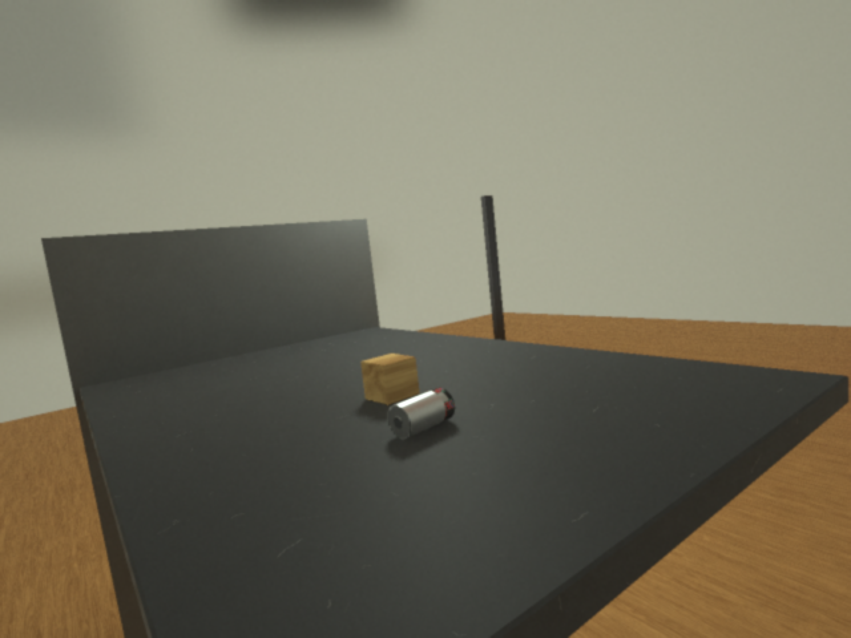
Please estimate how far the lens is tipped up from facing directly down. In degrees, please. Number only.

82

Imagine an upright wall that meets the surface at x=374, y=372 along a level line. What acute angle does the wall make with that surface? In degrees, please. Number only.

0

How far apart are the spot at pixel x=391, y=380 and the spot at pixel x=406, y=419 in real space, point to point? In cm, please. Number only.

12.6

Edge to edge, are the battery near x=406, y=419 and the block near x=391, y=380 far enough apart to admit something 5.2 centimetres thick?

yes

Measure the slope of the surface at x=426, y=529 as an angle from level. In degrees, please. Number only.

0

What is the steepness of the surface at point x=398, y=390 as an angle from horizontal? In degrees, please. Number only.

90

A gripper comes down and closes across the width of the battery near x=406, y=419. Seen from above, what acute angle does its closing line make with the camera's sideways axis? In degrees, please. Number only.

46

